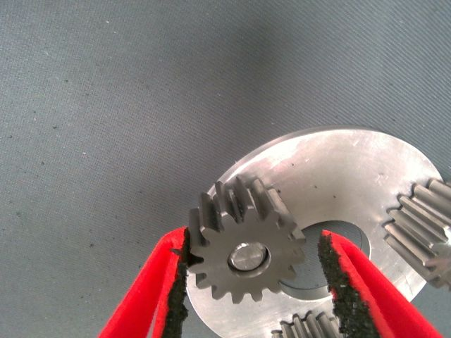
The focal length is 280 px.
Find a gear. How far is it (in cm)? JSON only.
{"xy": [248, 239], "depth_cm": 8.9}
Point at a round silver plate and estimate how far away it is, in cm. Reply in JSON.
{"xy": [347, 174], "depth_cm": 12.9}
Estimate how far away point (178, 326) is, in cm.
6.7
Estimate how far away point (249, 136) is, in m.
0.122
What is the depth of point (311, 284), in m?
0.162
